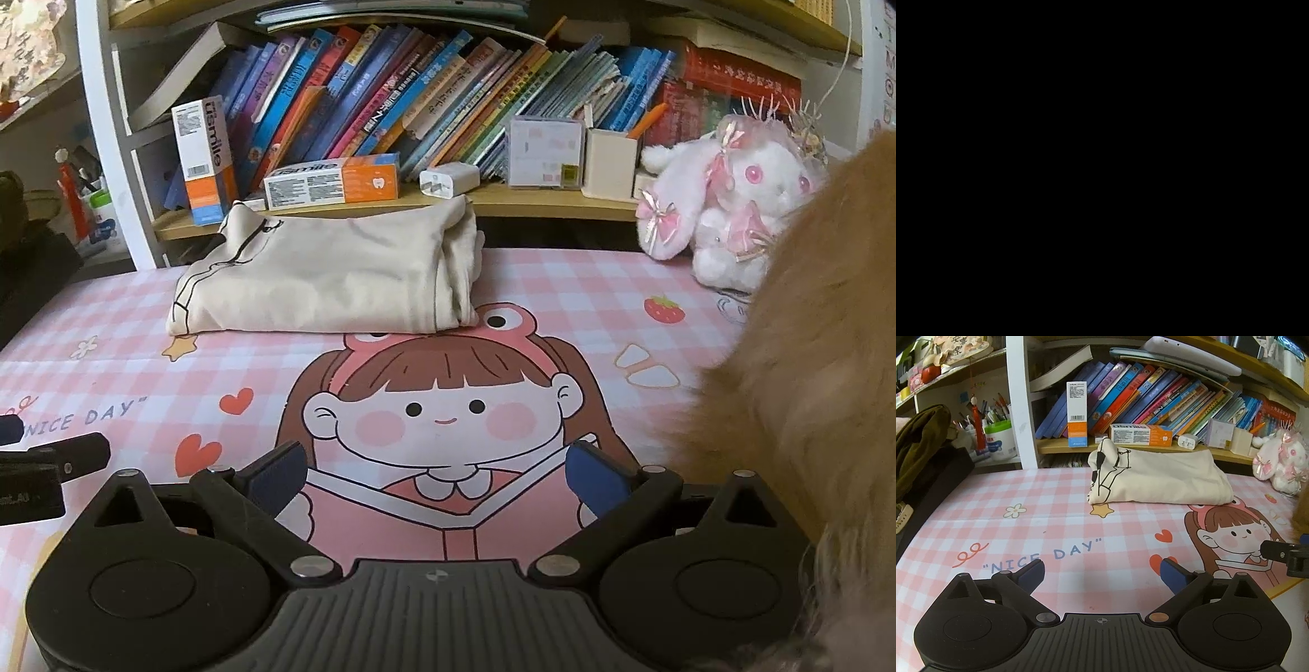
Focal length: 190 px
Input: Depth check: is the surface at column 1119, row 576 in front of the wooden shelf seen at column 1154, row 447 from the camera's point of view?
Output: yep
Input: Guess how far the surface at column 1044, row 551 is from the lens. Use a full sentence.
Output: The estimated depth of the surface at column 1044, row 551 from the camera is 9 inches.
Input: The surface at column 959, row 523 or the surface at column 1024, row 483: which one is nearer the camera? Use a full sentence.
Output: Of the surface at column 959, row 523 and the surface at column 1024, row 483, the shallower in depth is the surface at column 959, row 523.
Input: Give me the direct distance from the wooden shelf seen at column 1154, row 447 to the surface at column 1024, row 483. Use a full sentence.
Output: The vector from the wooden shelf seen at column 1154, row 447 to the surface at column 1024, row 483 has a length of 12 inches.
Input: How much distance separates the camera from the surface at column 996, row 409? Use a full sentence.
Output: The depth of the surface at column 996, row 409 is 18 inches.
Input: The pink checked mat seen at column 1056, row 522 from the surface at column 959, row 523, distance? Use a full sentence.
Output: The Euclidean distance from the pink checked mat seen at column 1056, row 522 to the surface at column 959, row 523 measures 7 inches.
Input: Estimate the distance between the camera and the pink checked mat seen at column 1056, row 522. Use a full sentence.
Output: The pink checked mat seen at column 1056, row 522 appears at a camera distance of 11 inches.
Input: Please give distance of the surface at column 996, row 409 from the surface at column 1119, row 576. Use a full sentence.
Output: distance from the surface at column 996, row 409 to the surface at column 1119, row 576 is roughly 23 inches
